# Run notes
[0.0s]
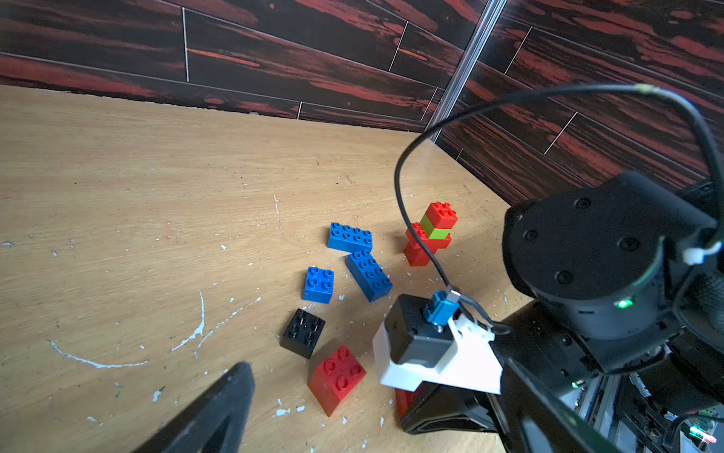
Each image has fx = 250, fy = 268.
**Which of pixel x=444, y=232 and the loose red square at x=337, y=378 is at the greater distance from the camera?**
pixel x=444, y=232

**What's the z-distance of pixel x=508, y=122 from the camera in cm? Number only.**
74.4

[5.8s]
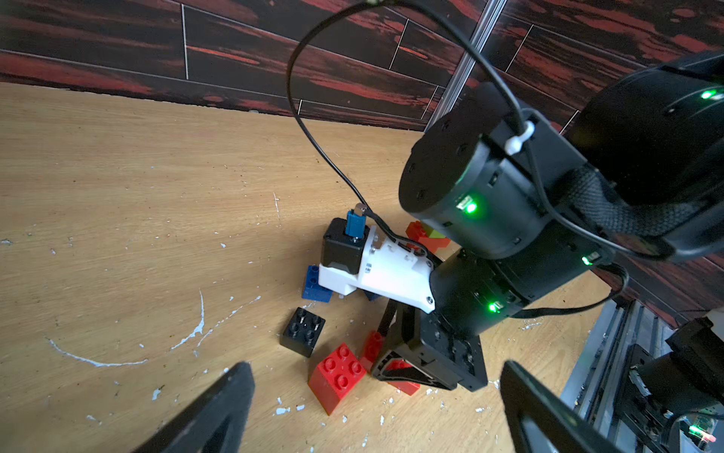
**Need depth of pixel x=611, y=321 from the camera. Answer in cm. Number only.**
51.5

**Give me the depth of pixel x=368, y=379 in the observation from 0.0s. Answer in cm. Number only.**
25.3

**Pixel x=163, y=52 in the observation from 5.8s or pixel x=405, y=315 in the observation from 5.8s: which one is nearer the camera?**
pixel x=405, y=315 in the observation from 5.8s

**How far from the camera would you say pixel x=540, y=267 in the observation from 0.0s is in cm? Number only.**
13.3

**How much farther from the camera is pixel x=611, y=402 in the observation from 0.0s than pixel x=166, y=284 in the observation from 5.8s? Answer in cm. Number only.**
10.4

